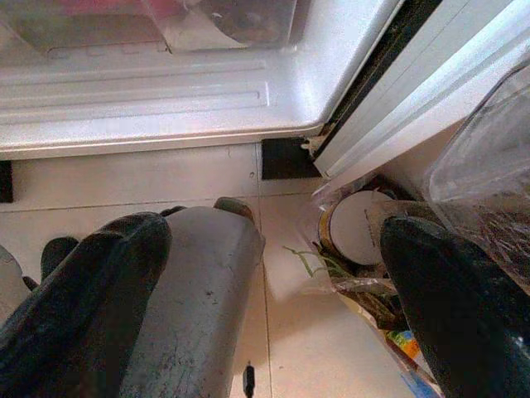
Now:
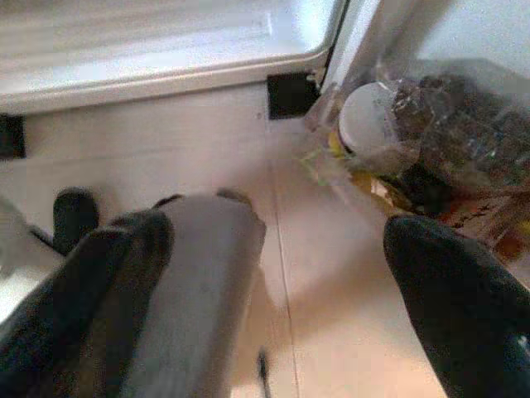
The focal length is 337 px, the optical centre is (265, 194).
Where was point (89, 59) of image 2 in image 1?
[84, 115]
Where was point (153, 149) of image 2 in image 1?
[144, 201]
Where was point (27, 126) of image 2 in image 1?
[16, 172]
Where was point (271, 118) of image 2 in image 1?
[264, 177]
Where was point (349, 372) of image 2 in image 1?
out of view
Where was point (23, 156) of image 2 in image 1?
[11, 201]
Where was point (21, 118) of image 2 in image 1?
[10, 164]
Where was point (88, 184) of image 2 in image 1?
[76, 231]
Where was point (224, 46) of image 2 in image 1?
[221, 113]
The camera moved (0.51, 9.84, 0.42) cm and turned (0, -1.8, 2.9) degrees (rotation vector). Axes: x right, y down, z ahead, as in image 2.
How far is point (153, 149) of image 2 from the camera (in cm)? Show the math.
In image 1: (144, 201)
Lens distortion: small
Corrected for the turn = (144, 201) rotated by (0, 1.8, -2.9) degrees = (156, 207)
Parallax in y = 207 - 149 = 58 px
Pixels from centre = 207 - 194 = 13 px
Depth = (focal length * move down - pixels from centre * move ahead) / parallax = (337 * 9.84 - 13 * 0.42) / 58 = (3316.08 - 5.46) / 58 = 3310.62 / 58 = 57.1 cm
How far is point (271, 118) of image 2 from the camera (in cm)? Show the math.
In image 1: (264, 177)
Lens distortion: small
Corrected for the turn = (264, 177) rotated by (0, 1.8, -2.9) degrees = (274, 177)
Parallax in y = 177 - 118 = 59 px
Pixels from centre = 177 - 194 = -17 px
Depth = (focal length * move down - pixels from centre * move ahead) / parallax = (337 * 9.84 - (-17) * 0.42) / 59 = (3316.08 - (-7.14)) / 59 = 3323.22 / 59 = 56.3 cm
